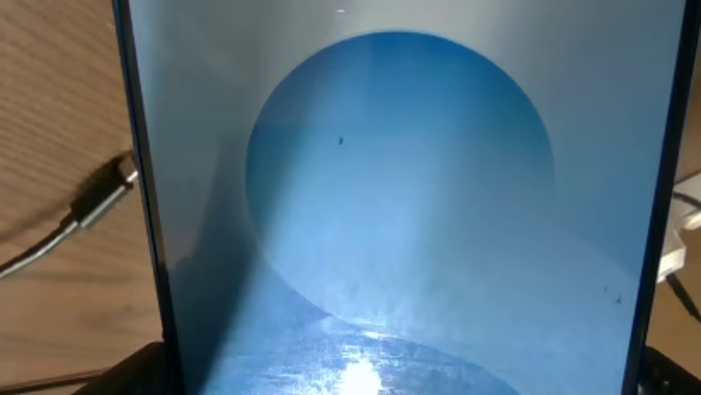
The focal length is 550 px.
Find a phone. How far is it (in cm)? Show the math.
Location: (407, 38)
Edges: (143, 182), (671, 182)
Apparent size = 671 - 143 = 528 px
True size ≈ 7.6 cm
Distance from the camera = focal length × true size / apparent size = 550 × 7.6 / 528 = 7.9 cm
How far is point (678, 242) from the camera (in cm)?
43.5
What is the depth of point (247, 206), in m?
0.082
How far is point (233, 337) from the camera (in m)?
0.090
